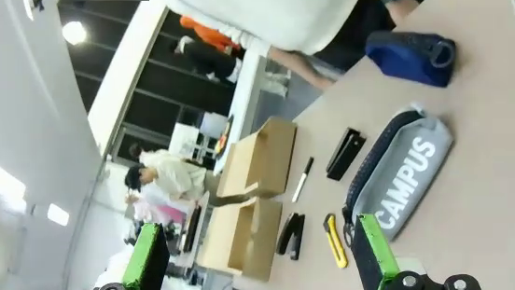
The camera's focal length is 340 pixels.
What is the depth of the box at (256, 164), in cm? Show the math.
Real size ≈ 24.3 cm
Edge pixels: (250, 195), (264, 124)
Size in pixels = √((264 − 250)² + (195 − 124)²) = 72 px
Distance = focal length × real size / size in pixels = 340 × 24.3 / 72 = 114.8 cm
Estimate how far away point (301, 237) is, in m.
0.828
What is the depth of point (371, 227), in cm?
12.0
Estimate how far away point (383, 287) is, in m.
0.094
